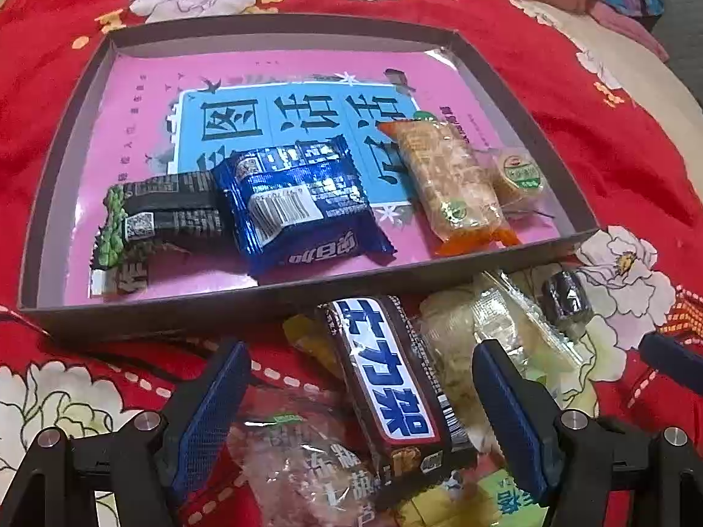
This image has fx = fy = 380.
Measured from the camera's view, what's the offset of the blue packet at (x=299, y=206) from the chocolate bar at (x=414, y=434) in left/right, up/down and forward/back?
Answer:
left 4.4cm / up 7.6cm / forward 5.3cm
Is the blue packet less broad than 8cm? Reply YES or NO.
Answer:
YES
